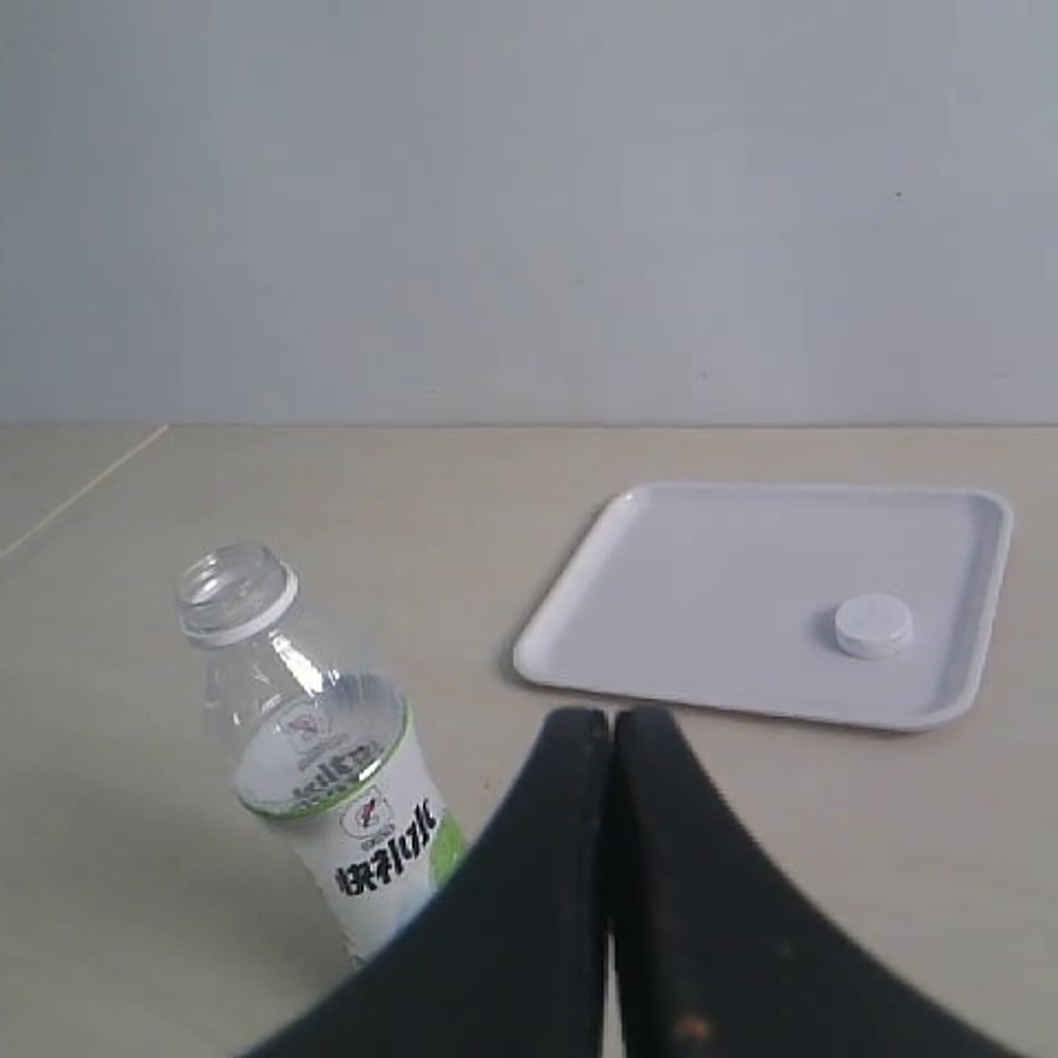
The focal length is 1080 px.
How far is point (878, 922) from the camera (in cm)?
45.0
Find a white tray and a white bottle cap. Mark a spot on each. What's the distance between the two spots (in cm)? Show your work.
White tray: pixel (699, 594), depth ≈ 64.8 cm
White bottle cap: pixel (871, 622), depth ≈ 57.8 cm
Gap in the image plane ≈ 8.5 cm
Depth gap = 64.8 − 57.8 = 7.0 cm
Straight-line distance = √(gap in the image plane² + depth gap²) = √(8.5² + 7.0²) = 11.0 cm
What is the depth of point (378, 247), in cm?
83.0
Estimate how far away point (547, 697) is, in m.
0.606
